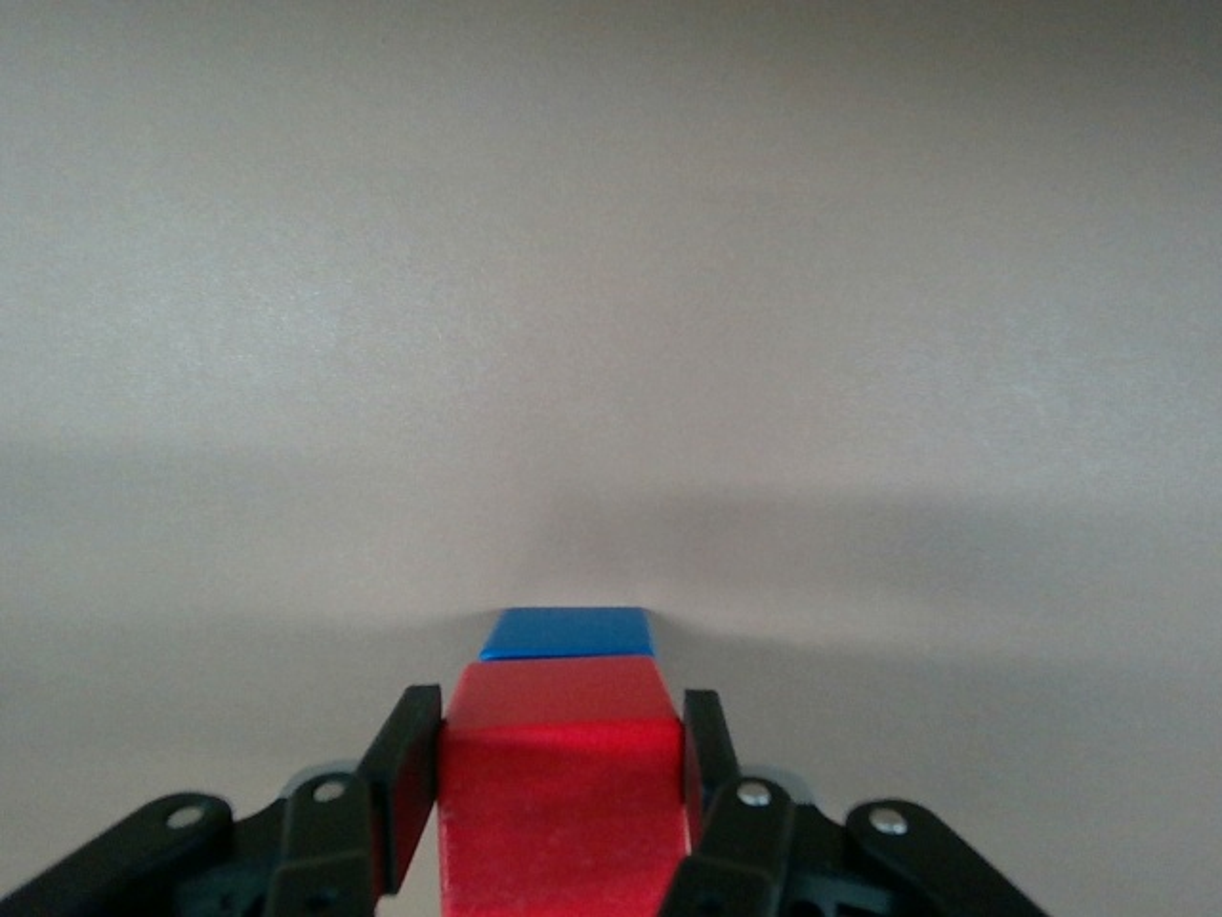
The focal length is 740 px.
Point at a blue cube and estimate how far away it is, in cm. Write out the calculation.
Position in the image: (568, 633)
Edges: (489, 634), (650, 634)
Span in pixels = 650 - 489 = 161 px
Actual span ≈ 4.8 cm
Distance from the camera = focal length · actual span / span in pixels = 740 · 4.8 / 161 = 22.1 cm
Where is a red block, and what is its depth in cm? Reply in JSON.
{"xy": [564, 803], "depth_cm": 14.8}
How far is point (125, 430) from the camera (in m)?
0.240
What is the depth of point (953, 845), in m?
0.102
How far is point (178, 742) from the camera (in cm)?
24.4
